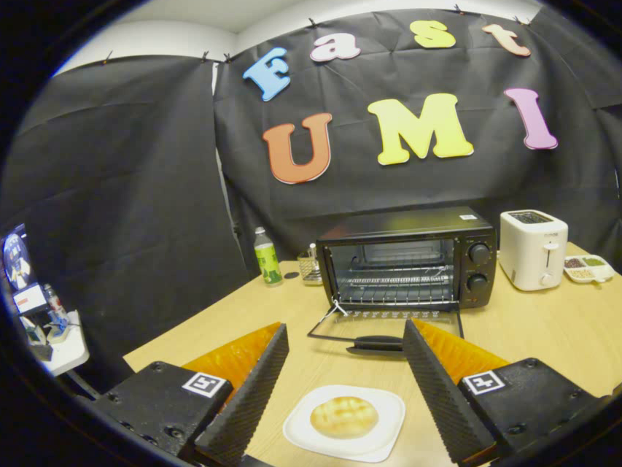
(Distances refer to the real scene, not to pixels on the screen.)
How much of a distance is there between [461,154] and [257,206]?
82.9cm

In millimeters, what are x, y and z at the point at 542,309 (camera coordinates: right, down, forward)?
(423, 163, 260)

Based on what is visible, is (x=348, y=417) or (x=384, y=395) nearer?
(x=348, y=417)

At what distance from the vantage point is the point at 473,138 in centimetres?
61.8

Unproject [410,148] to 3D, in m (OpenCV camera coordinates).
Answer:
(0.335, -0.342, 0.726)

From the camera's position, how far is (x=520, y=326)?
9.98 inches

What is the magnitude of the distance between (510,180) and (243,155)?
41.68 inches

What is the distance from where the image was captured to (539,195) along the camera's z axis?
0.532 meters

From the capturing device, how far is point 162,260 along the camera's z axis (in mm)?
787

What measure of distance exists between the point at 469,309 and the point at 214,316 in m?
0.608

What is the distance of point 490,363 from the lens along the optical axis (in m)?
0.068

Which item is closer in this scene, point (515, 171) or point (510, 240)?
point (510, 240)

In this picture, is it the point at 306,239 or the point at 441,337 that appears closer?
the point at 441,337

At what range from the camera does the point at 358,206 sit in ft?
2.672

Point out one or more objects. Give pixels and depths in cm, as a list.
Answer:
- bun [344, 416]: 20.4 cm
- toaster oven [409, 262]: 56.7 cm

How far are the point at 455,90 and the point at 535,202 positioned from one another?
56.8 centimetres

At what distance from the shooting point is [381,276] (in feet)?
1.784

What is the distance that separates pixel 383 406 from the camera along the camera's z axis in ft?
0.694
